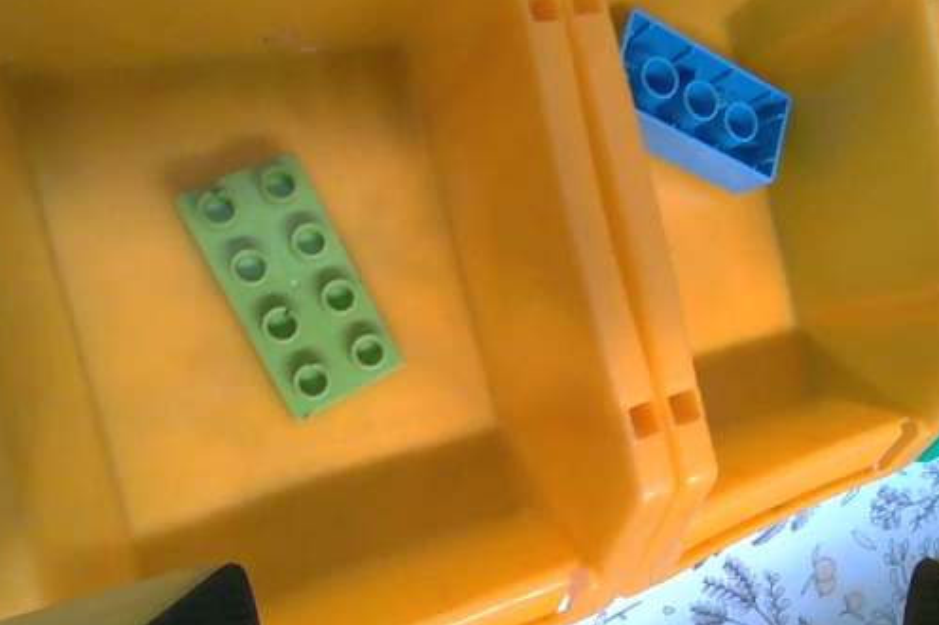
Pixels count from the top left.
Q: Scanning the image from right to left, would you reach the legos at (290, 286) after or before the gripper?
A: after
Q: Should an alarm that triggers when the legos at (290, 286) is left of the gripper in the camera view stay silent?
A: no
